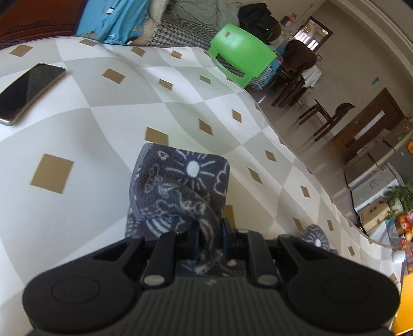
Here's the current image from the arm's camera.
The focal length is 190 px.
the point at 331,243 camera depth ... 50.5 centimeters
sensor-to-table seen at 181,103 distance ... 45.0 centimeters
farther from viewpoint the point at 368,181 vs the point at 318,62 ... the point at 318,62
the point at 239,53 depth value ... 70.2 centimeters
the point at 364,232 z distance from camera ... 140.2 centimeters
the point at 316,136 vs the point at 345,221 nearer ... the point at 345,221
